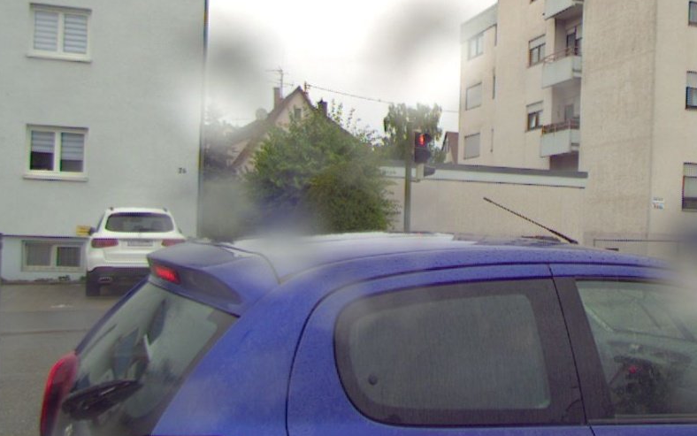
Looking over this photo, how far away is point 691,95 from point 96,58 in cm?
1954

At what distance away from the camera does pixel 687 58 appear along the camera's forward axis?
2880 centimetres

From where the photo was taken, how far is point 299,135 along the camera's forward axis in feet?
61.1

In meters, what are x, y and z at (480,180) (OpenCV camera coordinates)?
(3.08, -0.83, 19.95)

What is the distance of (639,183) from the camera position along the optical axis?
2875cm

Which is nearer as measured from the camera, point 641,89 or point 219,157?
point 641,89

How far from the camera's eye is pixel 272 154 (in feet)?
59.0

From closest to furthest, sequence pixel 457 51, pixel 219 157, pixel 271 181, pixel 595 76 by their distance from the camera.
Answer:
pixel 271 181, pixel 595 76, pixel 457 51, pixel 219 157

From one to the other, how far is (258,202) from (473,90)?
32578mm

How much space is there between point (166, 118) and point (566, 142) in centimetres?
1764

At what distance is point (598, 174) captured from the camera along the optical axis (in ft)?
103

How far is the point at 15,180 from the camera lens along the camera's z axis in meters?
20.4

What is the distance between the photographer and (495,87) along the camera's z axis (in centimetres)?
4108

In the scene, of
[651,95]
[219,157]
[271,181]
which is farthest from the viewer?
[219,157]

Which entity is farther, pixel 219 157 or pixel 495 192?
pixel 219 157

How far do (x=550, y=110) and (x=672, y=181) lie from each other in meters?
8.20

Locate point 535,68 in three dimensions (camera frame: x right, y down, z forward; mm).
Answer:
(8085, -6192, 36873)

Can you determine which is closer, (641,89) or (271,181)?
(271,181)

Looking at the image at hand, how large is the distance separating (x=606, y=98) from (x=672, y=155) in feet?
11.9

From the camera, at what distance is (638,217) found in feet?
94.3

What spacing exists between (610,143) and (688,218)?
12.8 ft

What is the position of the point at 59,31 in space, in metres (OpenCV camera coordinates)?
(-6.54, -4.12, 20.82)

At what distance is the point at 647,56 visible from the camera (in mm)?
28479
